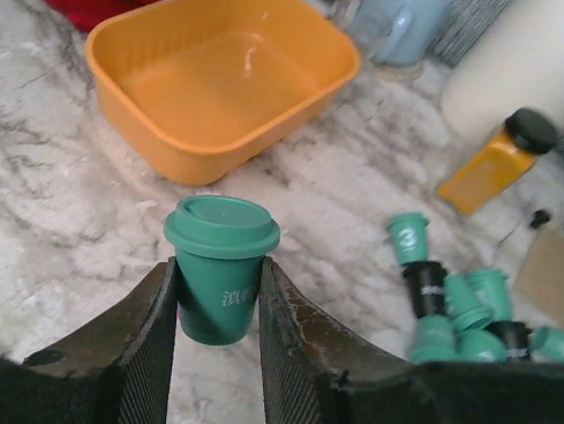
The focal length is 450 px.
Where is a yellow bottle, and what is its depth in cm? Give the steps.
Location: (526, 136)
Edges: (482, 147), (515, 179)
Span in pixels = sqrt((515 - 482)^2 + (179 - 147)^2) = 46 px
Real span ≈ 4.0 cm
Depth = focal length * real span / span in pixels = 450 * 4.0 / 46 = 39.1 cm
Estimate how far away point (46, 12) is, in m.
0.46
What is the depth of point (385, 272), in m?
0.39
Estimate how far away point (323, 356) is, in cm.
7.5
